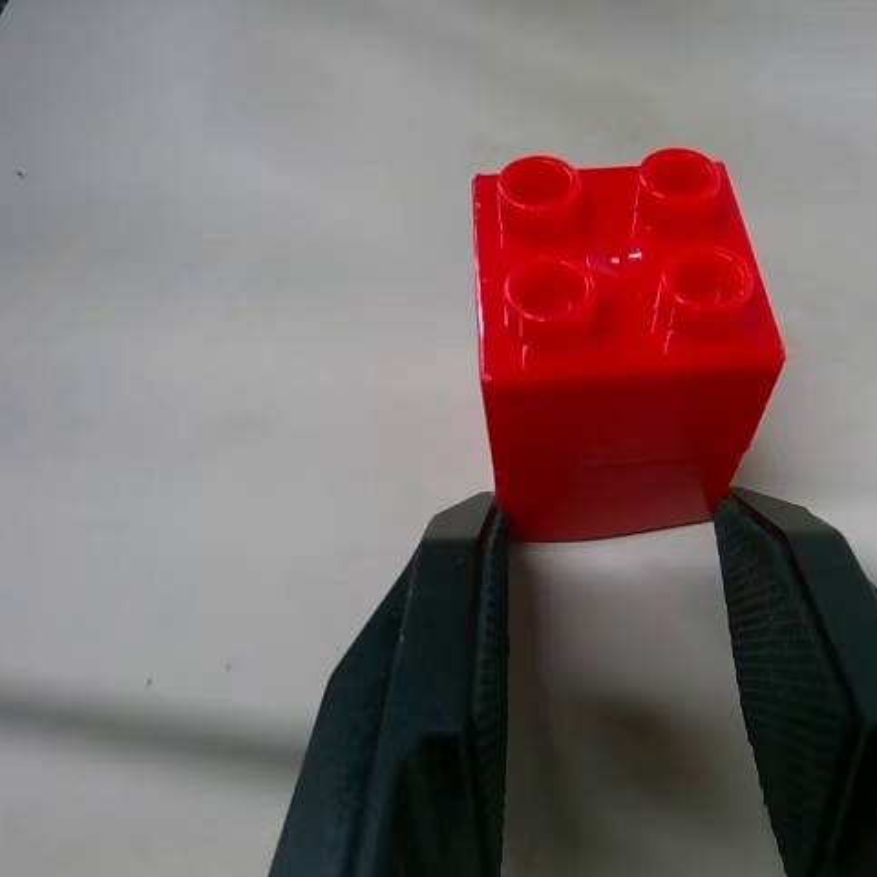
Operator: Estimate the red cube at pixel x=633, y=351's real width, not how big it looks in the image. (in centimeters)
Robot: 3.1 centimeters
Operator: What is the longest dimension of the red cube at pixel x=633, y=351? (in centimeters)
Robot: 4.6 centimeters
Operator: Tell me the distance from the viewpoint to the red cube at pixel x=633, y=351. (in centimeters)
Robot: 7.3 centimeters
